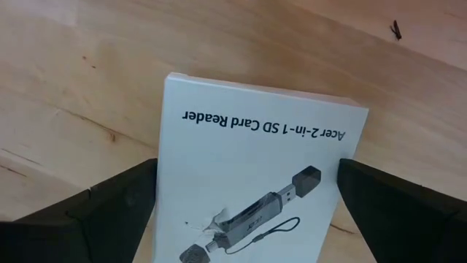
How far is the flat white packet from me, looking through this camera?
=> The range from the camera to the flat white packet is 10.6 cm.
